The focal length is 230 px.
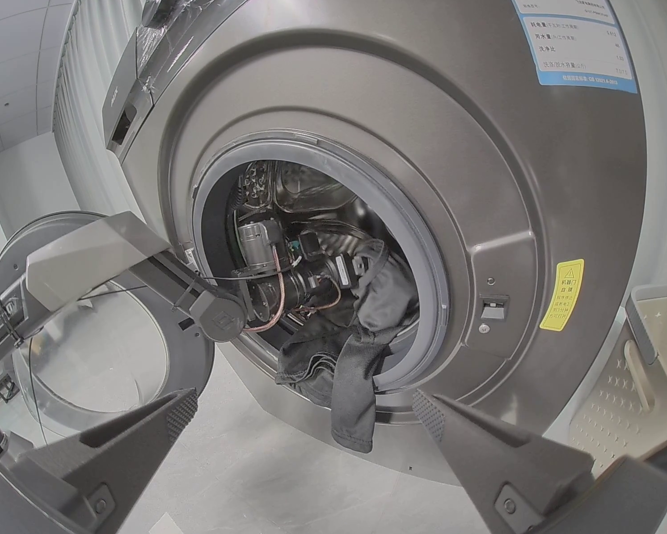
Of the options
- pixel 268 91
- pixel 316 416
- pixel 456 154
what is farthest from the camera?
pixel 316 416

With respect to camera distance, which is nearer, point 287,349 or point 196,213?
point 196,213

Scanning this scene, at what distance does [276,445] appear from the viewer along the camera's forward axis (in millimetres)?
500

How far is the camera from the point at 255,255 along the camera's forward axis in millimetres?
273

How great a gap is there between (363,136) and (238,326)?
23.2 centimetres

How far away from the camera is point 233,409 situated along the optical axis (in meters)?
0.621

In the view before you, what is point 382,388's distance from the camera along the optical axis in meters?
0.260

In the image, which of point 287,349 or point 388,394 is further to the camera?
point 287,349

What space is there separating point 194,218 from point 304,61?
0.223 meters

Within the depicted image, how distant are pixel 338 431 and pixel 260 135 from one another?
33.9 centimetres

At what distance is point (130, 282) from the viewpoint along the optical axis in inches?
10.56

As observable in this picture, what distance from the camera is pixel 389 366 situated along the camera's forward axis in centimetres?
25.7

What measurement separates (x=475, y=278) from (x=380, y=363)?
7.19 inches

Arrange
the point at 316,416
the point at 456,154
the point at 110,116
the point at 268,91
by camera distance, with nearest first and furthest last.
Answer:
the point at 456,154
the point at 268,91
the point at 110,116
the point at 316,416

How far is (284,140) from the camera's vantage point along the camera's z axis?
0.520ft

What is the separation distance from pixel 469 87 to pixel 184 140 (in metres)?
0.263

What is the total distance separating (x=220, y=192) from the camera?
0.809 feet

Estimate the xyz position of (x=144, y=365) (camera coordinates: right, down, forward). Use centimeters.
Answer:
(-32.6, 17.3, 30.4)

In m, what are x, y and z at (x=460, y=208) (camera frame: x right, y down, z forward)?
(0.080, -0.037, 0.136)

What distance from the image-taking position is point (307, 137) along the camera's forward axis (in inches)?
5.93

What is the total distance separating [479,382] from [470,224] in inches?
6.02

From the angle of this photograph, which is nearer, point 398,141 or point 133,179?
point 398,141

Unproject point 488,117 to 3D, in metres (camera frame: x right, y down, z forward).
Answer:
(0.083, -0.077, 0.099)
